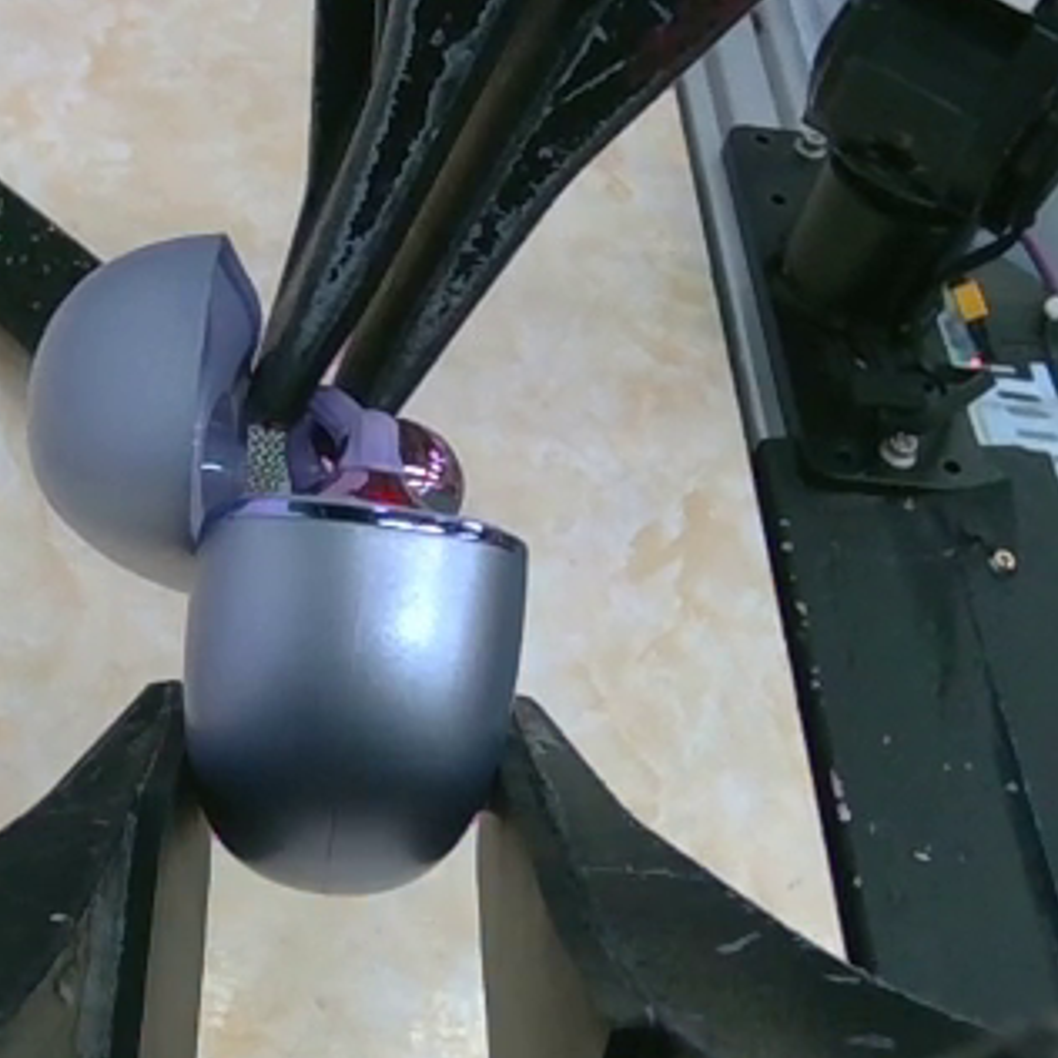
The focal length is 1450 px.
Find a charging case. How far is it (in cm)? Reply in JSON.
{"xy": [353, 677], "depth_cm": 10.6}
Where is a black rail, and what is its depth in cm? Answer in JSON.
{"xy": [939, 647], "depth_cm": 47.9}
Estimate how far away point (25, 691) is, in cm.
42.5
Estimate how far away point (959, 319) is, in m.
0.586
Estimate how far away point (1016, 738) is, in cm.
45.8
